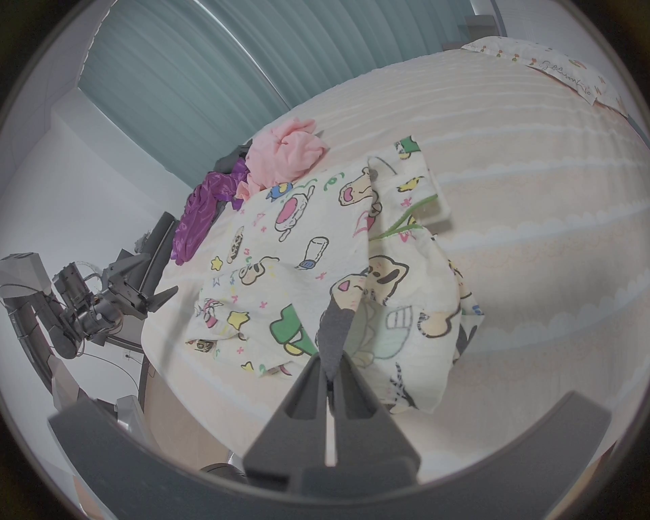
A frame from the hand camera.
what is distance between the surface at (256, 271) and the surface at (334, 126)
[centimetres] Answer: ~39.7cm.
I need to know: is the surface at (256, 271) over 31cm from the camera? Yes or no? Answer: No.
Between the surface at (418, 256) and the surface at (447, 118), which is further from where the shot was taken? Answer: The surface at (447, 118).
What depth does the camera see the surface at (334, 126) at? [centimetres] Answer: ~35.5cm.
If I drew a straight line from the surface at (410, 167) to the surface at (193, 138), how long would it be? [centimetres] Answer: ~215.7cm.
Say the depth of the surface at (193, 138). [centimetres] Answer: ~128.8cm.
